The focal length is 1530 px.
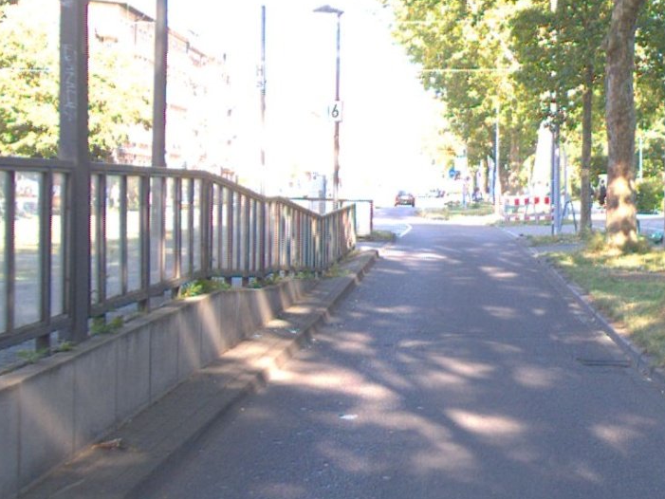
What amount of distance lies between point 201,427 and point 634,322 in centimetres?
876

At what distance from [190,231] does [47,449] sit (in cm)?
487

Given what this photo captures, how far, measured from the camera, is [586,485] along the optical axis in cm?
829

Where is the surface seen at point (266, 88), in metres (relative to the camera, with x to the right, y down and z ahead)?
(-0.76, -1.75, 17.64)

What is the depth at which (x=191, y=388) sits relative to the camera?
10.9m

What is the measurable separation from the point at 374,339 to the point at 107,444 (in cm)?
806

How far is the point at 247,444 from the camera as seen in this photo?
9.43 m

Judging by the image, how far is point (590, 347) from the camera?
1589cm

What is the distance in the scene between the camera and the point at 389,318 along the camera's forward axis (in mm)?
18761

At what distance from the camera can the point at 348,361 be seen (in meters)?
14.1

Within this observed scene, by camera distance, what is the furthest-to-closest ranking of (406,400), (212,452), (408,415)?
(406,400), (408,415), (212,452)

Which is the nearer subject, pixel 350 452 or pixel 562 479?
pixel 562 479

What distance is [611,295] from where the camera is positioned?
19.9m

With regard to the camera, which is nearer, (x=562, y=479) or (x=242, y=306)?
(x=562, y=479)

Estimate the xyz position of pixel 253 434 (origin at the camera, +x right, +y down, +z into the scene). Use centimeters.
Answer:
(-49, 112, 991)

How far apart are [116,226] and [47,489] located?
8.32 feet

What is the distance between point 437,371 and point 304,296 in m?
6.28

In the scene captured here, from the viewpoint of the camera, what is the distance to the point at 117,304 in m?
9.45

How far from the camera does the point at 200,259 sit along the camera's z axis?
1264 centimetres

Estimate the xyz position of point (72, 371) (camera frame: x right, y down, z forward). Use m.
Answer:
(-1.28, 0.57, 7.83)

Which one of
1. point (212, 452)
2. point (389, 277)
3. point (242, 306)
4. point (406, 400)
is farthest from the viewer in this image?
point (389, 277)

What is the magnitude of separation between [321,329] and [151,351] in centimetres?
739

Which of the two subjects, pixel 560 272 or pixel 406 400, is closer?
pixel 406 400
